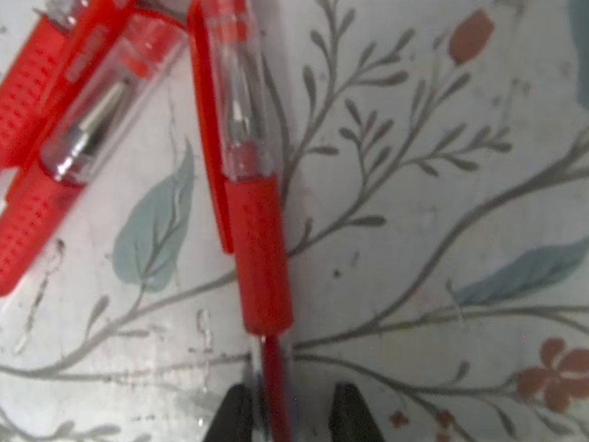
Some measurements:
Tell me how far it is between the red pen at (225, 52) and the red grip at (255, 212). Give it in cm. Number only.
2.9

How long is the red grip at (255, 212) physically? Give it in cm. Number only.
3.0

